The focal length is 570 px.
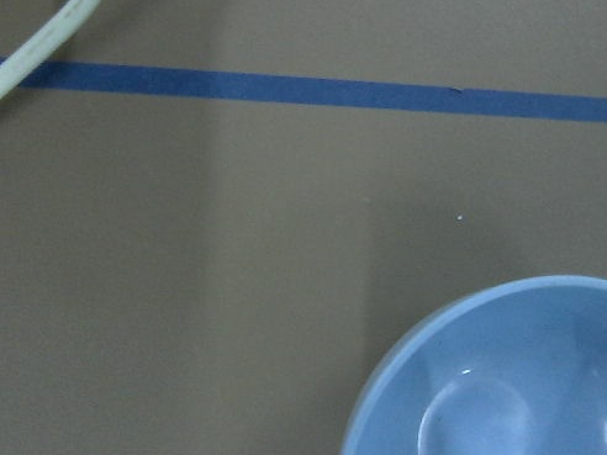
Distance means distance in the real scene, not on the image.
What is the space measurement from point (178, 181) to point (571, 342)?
0.503 ft

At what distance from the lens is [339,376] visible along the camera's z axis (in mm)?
215

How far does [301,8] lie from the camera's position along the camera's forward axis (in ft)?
0.70

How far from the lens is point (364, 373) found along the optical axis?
21.5 centimetres

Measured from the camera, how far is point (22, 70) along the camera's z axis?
18.9cm

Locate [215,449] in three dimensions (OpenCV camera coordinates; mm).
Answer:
(-32, 81, 211)

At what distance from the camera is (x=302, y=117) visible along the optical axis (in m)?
0.21

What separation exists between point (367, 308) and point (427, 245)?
3.3cm

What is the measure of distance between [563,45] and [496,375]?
132 millimetres

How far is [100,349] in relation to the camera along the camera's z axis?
0.21m

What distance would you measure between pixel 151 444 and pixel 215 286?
6.1 cm

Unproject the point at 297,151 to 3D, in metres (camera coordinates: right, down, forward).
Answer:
(-0.002, -0.028, 0.212)

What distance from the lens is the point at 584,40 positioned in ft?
0.73

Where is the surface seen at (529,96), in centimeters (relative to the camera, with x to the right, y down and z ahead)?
(8.9, -5.1, 22.1)

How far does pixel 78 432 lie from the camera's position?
0.21 meters

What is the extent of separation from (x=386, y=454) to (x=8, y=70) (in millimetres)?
178

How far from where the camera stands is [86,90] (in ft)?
0.67

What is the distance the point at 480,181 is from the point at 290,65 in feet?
0.28
